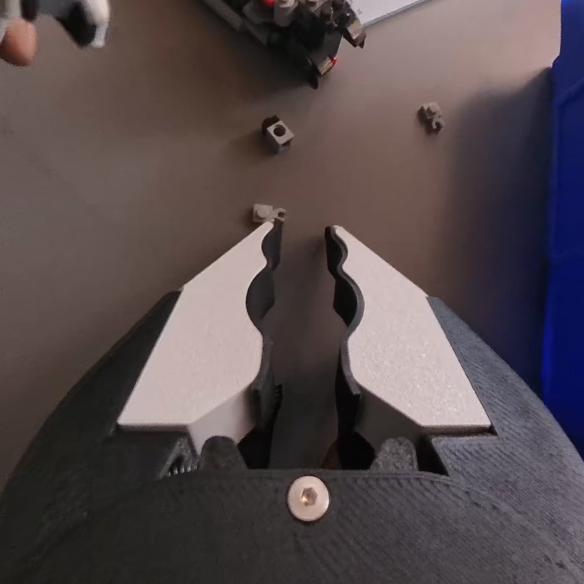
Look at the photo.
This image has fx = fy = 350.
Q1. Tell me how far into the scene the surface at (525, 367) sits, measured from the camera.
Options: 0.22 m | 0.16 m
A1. 0.16 m

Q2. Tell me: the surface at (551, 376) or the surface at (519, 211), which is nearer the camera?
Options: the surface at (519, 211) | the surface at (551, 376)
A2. the surface at (551, 376)

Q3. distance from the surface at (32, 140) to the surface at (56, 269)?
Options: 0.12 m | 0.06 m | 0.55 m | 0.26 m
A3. 0.06 m

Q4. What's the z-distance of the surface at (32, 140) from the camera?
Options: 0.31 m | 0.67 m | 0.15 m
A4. 0.15 m

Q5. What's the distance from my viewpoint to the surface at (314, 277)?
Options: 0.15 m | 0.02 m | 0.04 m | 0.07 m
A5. 0.15 m

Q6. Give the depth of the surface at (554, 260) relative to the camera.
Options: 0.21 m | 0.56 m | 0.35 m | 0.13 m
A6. 0.13 m

